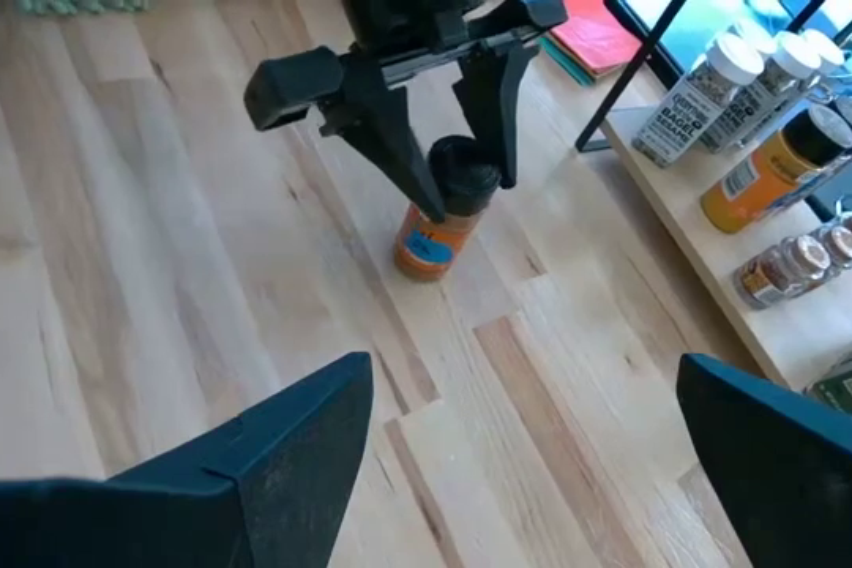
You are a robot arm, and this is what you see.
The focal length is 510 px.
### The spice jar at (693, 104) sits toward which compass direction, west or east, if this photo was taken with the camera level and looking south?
west

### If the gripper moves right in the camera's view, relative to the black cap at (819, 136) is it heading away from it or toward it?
toward it

